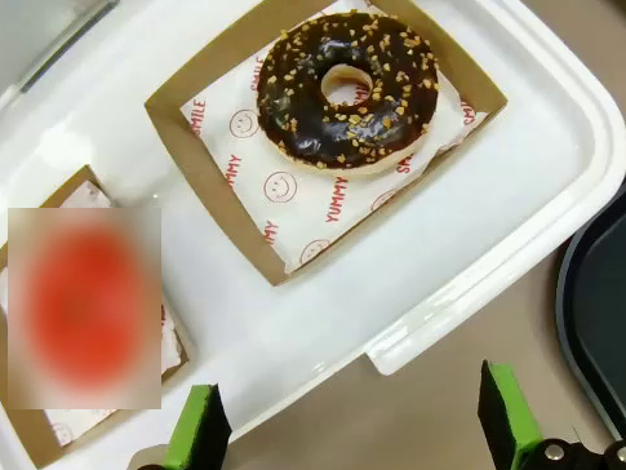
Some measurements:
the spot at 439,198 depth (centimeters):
23.6
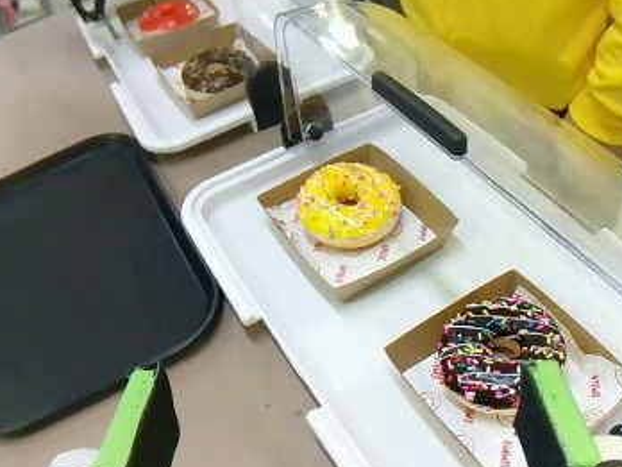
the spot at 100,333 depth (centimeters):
56.3
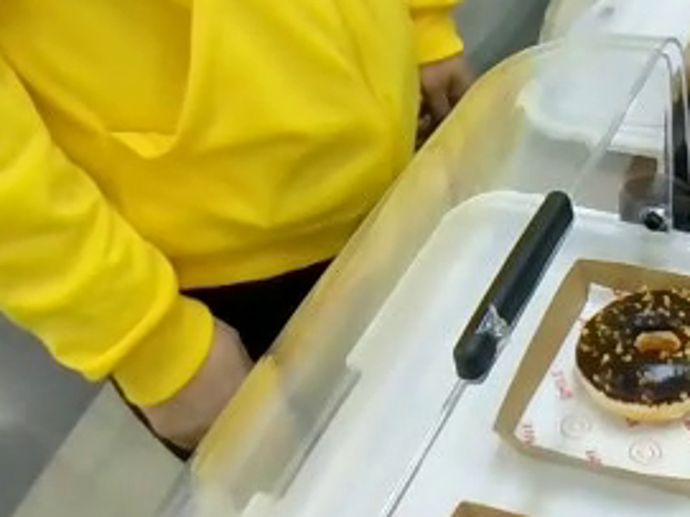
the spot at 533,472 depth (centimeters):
50.9
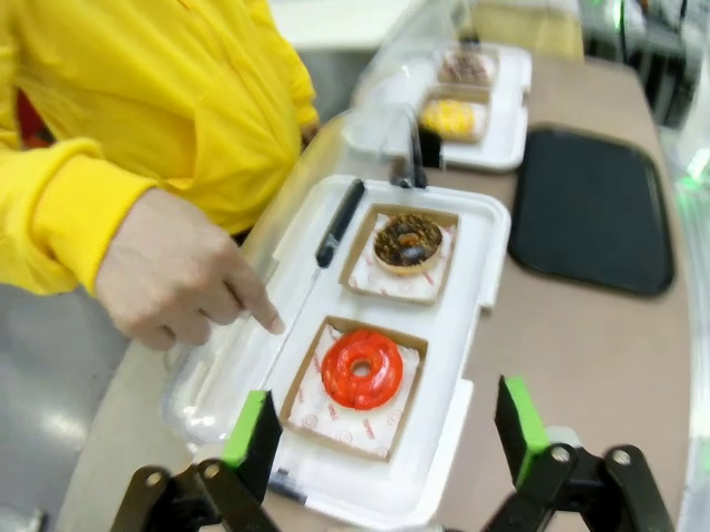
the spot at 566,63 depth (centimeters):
82.1
